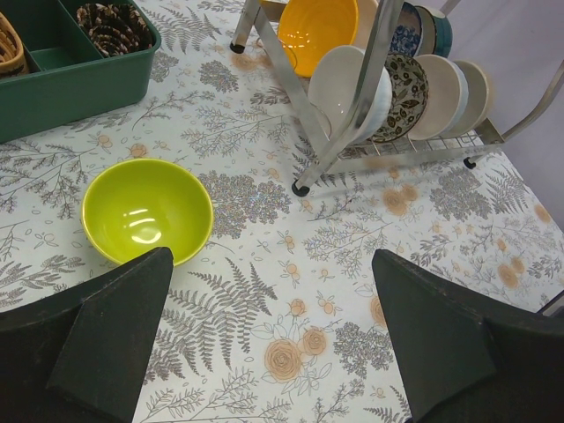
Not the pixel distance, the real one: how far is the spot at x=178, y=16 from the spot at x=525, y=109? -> I'd say 68.5 cm.
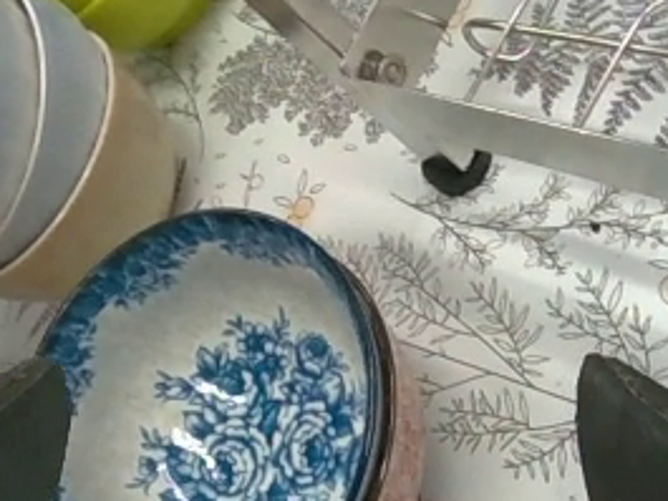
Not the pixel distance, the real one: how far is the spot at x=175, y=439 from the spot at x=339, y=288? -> I'd say 9.1 cm.
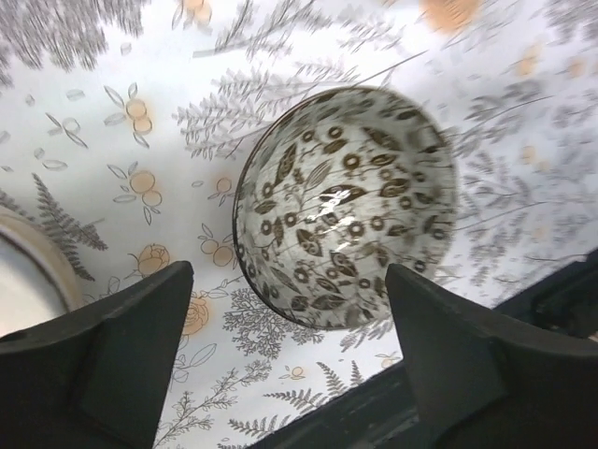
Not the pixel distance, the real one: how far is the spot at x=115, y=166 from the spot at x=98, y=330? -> I'd say 12.9 cm.
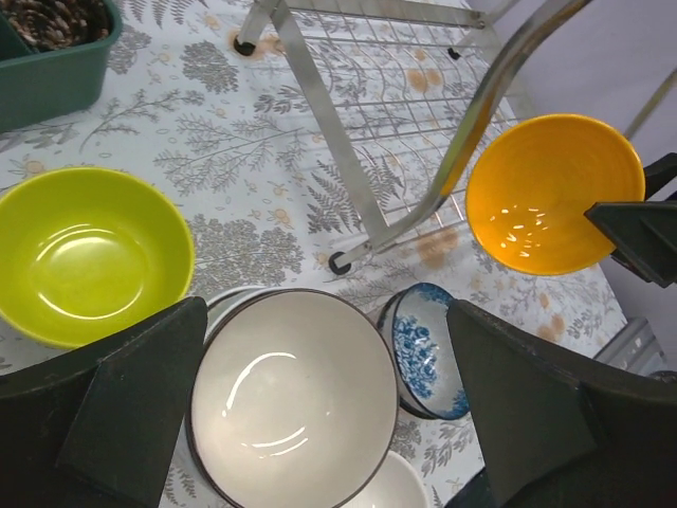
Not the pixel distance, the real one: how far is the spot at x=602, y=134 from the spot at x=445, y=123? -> I'd say 31.7 cm.
